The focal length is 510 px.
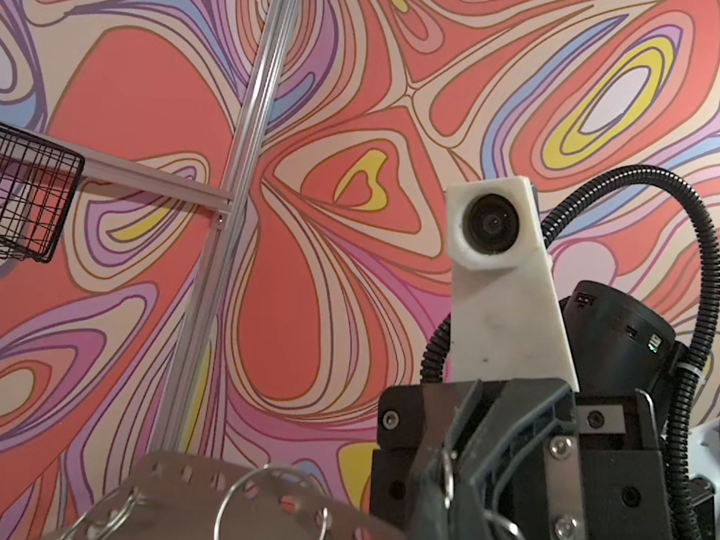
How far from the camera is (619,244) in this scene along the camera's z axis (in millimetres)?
666

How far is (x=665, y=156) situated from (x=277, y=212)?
61.2 cm

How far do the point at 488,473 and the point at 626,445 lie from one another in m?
0.08

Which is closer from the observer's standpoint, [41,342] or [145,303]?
[41,342]

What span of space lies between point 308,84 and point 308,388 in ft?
1.54

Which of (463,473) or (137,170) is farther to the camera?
(137,170)

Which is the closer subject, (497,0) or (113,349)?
(497,0)

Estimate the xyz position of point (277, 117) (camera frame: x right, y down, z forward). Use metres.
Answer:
(-0.134, -0.247, 0.892)

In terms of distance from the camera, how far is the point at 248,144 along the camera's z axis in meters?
0.90

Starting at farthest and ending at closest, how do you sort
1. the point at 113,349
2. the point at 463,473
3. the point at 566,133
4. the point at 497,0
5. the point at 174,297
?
the point at 174,297 → the point at 113,349 → the point at 497,0 → the point at 566,133 → the point at 463,473

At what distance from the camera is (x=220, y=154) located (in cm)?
88.0

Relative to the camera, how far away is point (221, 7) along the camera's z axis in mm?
799

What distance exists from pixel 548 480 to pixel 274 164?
2.610 feet

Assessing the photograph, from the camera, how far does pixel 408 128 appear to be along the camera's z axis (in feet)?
2.61

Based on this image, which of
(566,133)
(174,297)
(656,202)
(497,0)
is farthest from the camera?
(174,297)

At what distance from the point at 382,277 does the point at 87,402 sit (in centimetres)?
43.5

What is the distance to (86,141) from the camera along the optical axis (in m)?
0.68

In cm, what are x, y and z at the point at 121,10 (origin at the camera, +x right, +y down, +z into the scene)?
(-29.0, -30.6, 67.1)

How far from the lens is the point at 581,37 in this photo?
69.1cm

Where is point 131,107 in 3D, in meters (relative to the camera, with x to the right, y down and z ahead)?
(-0.292, -0.203, 0.717)

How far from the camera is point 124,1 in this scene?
2.197 ft

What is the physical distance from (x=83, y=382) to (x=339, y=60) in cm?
58.0

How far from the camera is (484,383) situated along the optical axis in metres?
0.18
